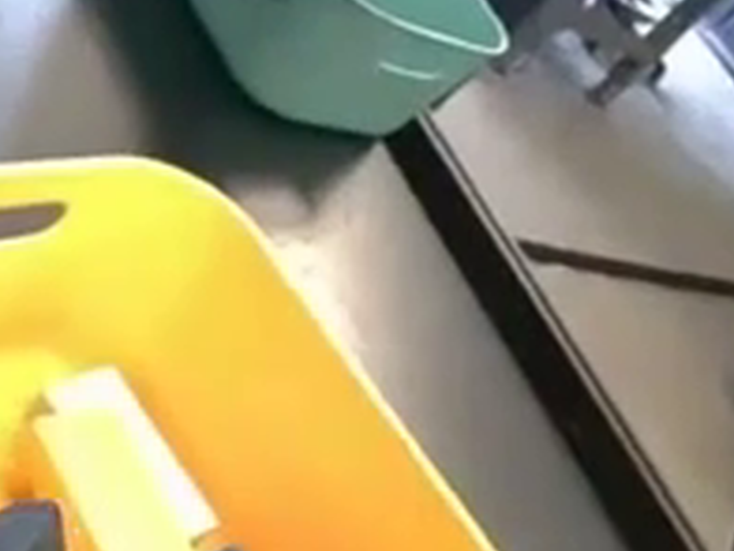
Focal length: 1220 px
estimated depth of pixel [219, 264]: 0.368 m
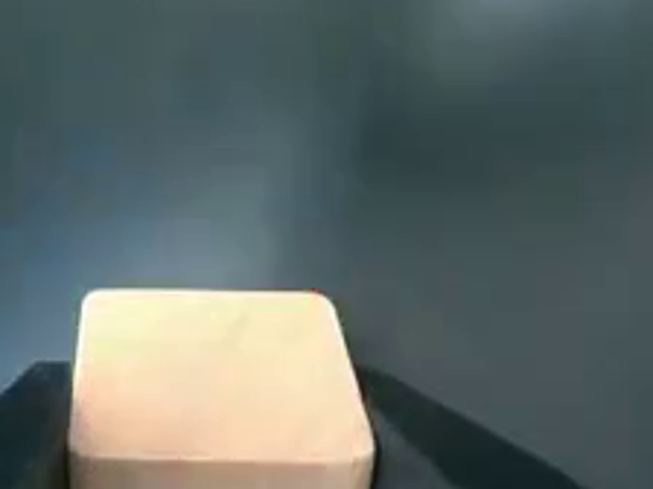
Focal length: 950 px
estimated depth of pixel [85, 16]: 0.200 m
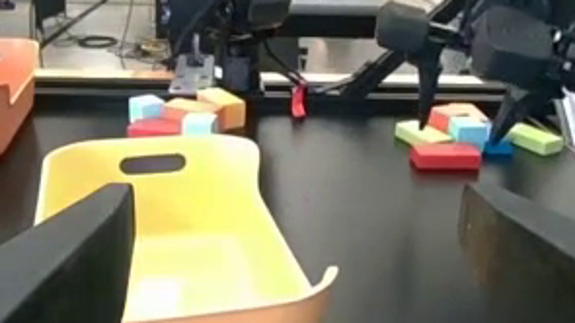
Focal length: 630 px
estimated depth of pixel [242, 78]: 0.760 m
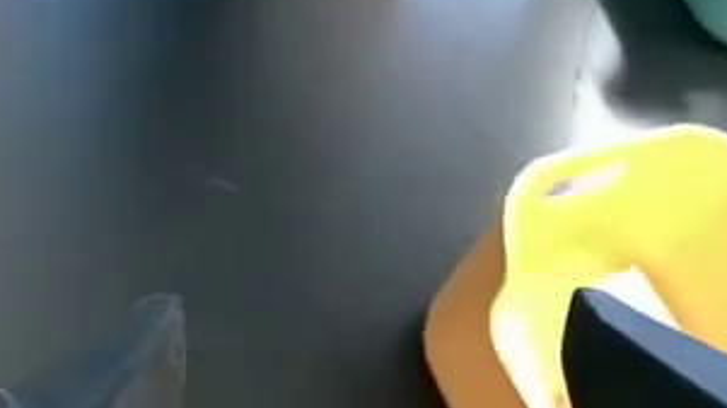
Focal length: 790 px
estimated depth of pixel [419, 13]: 0.393 m
